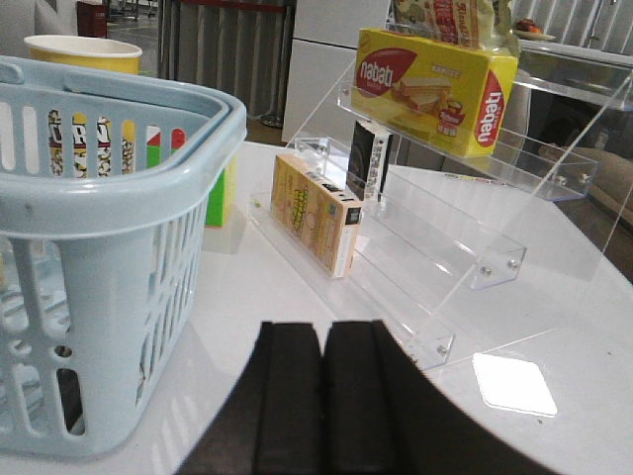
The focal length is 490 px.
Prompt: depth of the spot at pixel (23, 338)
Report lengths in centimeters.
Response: 23.1 cm

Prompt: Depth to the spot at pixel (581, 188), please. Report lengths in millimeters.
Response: 389 mm

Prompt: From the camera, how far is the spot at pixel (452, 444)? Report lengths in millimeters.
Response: 72 mm

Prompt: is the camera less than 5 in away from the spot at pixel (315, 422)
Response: Yep

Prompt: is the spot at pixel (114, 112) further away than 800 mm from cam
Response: Nope

